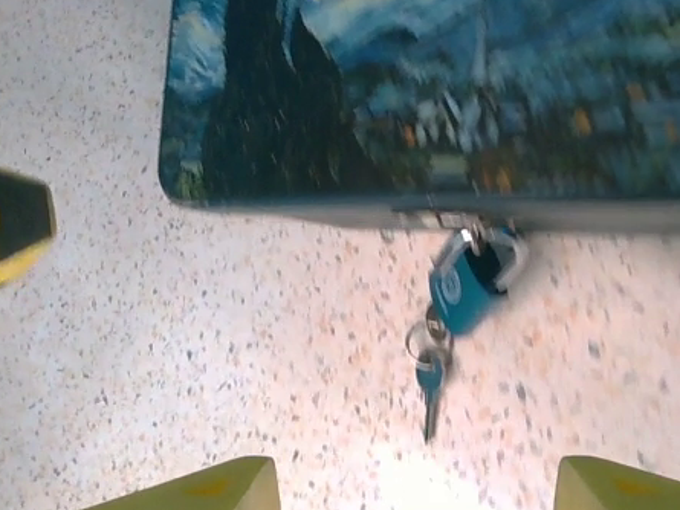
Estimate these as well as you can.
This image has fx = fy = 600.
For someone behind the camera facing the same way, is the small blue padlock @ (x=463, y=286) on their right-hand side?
Yes

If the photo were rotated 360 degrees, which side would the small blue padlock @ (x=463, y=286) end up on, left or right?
Right

